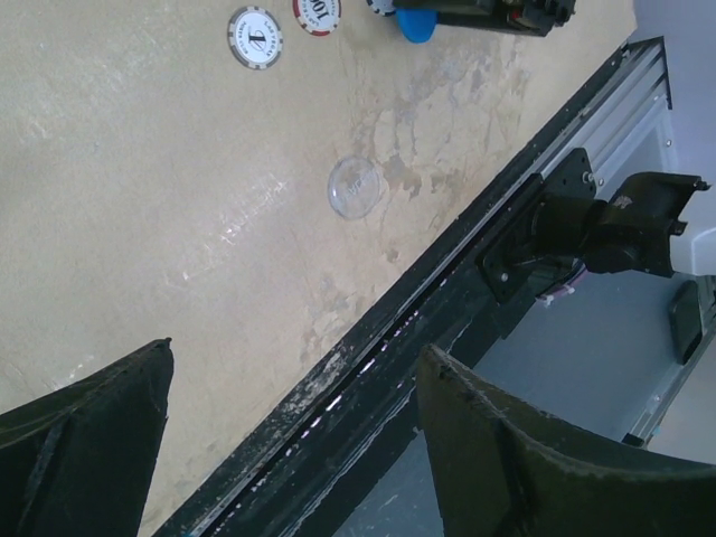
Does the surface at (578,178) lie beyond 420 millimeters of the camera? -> Yes
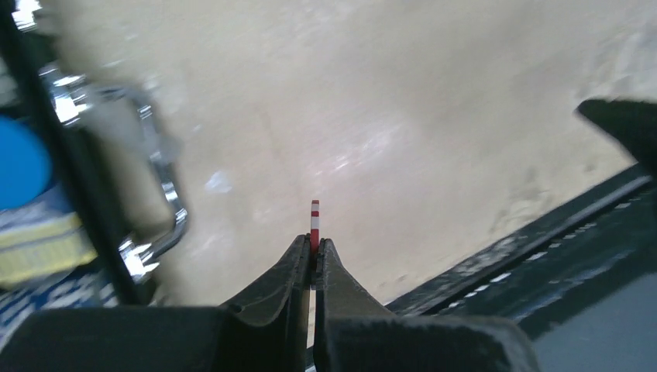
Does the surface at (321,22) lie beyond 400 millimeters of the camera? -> No
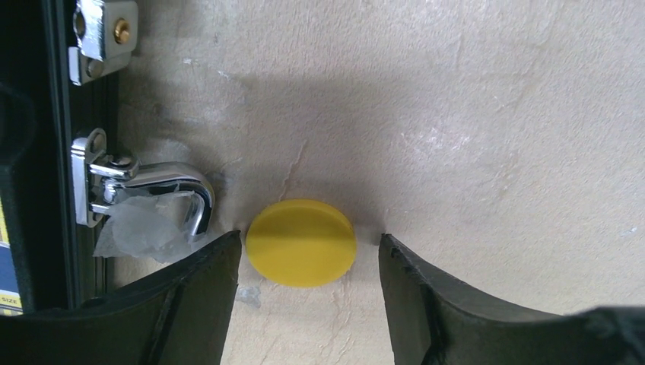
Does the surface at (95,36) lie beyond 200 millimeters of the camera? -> No
